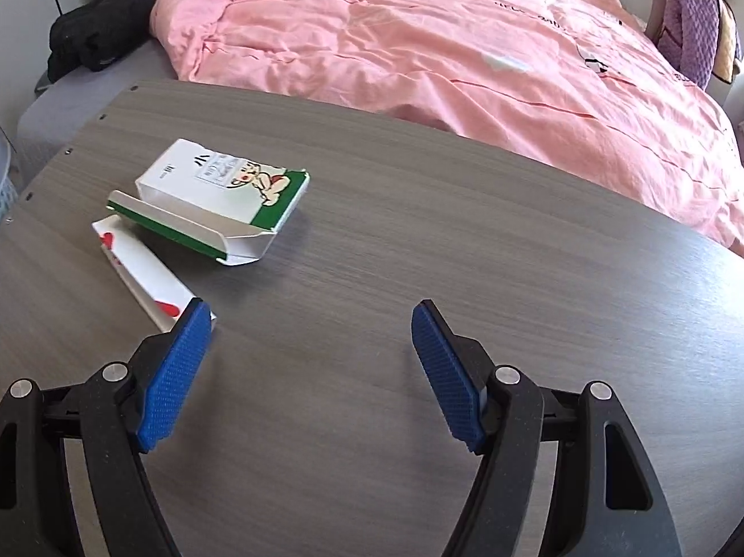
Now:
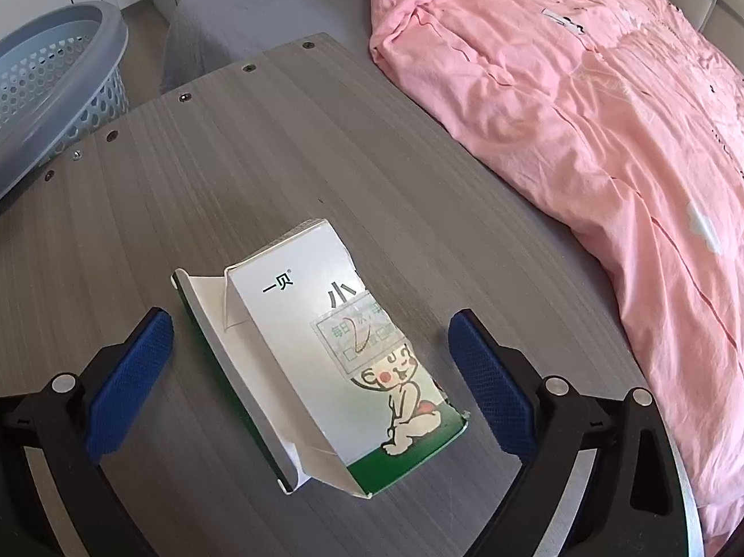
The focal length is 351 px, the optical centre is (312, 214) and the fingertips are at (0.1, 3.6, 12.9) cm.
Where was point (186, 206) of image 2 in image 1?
[99, 197]
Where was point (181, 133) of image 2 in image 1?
[76, 168]
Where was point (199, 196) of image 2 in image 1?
[106, 188]
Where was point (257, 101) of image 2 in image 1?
[118, 129]
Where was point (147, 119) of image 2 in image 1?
[48, 175]
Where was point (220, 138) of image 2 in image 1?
[103, 157]
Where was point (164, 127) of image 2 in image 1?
[63, 171]
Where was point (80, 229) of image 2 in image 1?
[34, 253]
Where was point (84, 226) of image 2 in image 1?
[36, 250]
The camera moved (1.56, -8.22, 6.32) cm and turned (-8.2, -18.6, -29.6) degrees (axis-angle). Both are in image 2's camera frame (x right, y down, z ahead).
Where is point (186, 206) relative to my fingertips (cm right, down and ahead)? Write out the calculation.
Match in image 1: (99, 197)
Lens distortion: too large to triangulate
Depth by eye ≈ 14.7 cm
Right of the camera ≈ -5.5 cm
Down from the camera ≈ -0.4 cm
From the fingertips = (right, down, depth) − fingertips = (-5.5, -0.4, 14.7) − (0.1, 3.6, 12.9) = (-5.6, -4.0, 1.8) cm
Between the fingers? no
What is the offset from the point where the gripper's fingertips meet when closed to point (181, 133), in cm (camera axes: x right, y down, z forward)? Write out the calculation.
Match in image 1: (76, 168)
Lens distortion: too large to triangulate
Depth by eye ≈ 17.0 cm
Right of the camera ≈ -6.8 cm
Down from the camera ≈ -4.2 cm
From the fingertips = (right, down, depth) − fingertips = (-6.8, -4.2, 17.0) − (0.1, 3.6, 12.9) = (-6.9, -7.8, 4.1) cm
Between the fingers? no
